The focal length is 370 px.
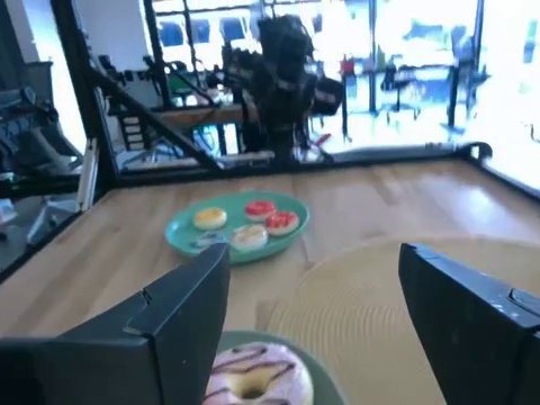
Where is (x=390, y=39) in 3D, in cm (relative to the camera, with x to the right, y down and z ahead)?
(118.6, -159.2, 352.5)

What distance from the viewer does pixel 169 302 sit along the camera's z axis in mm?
70

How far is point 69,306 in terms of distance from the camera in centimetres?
40.1

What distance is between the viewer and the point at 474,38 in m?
3.446

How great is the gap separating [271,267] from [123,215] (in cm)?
32.5

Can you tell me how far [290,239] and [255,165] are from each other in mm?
331

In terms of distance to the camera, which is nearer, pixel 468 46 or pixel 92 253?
pixel 92 253

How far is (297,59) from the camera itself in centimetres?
55.7

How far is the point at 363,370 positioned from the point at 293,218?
0.830ft

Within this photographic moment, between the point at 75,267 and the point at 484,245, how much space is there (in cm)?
50.7

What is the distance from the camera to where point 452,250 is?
42.0cm

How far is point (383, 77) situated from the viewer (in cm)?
364.4

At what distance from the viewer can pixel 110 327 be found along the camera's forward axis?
6.2cm

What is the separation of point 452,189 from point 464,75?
363.5 cm

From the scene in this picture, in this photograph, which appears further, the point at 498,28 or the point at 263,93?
the point at 498,28

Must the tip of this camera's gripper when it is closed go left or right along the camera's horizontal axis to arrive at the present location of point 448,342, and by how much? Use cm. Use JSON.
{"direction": "right", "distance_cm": 2.4}

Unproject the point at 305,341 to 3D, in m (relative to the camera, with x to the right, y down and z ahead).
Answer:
(0.031, 0.119, 0.314)

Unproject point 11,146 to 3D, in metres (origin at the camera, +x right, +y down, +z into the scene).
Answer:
(-0.536, -0.116, 0.786)

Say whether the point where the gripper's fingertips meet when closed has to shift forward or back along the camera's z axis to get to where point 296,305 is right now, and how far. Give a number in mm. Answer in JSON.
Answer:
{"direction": "forward", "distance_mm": 252}

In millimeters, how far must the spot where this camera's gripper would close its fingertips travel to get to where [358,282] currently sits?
292

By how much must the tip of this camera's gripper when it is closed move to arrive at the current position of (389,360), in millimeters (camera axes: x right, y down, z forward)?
(78, 106, 175)

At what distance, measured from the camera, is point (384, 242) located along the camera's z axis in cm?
45.5

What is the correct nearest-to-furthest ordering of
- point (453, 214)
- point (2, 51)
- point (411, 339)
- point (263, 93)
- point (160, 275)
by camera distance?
point (411, 339) < point (160, 275) < point (453, 214) < point (263, 93) < point (2, 51)

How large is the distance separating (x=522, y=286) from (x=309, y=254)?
0.738 ft

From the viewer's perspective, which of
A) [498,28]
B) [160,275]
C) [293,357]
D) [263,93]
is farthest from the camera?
[498,28]

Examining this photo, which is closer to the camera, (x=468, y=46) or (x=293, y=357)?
(x=293, y=357)

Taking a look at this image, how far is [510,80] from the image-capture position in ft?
11.587
